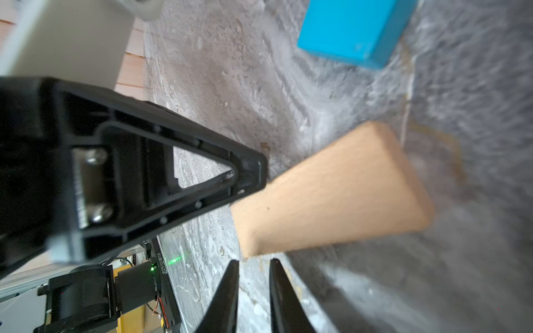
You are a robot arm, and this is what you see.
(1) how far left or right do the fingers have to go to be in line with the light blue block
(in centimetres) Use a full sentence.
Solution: The horizontal offset in the image from the tool tip to the light blue block is 2.8 centimetres to the right.
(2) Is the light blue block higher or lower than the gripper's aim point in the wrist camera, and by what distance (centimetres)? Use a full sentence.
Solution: According to the wrist camera, the light blue block sits relative to the claw's center line at 9.6 centimetres up.
